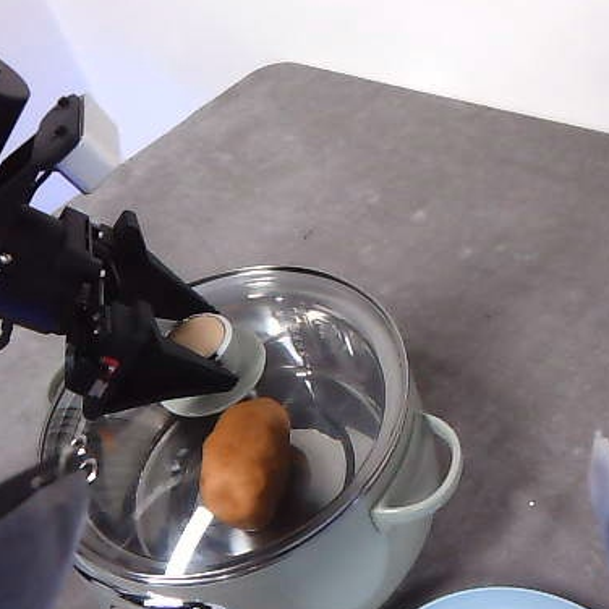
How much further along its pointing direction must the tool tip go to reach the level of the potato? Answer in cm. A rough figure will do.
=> 29
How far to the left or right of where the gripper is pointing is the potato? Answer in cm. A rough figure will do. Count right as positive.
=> -6
